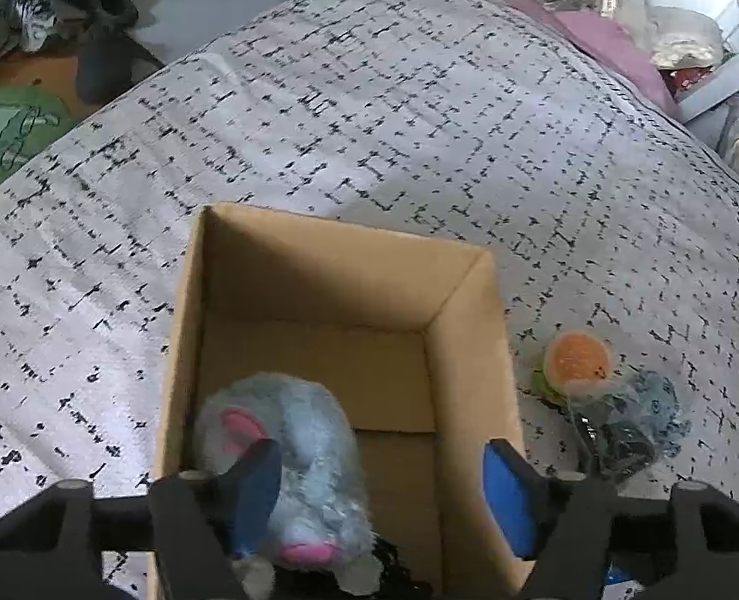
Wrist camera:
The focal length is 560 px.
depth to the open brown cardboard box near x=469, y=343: 29.8 centimeters.
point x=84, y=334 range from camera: 29.4 centimeters.
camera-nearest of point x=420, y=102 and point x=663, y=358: Point x=663, y=358.
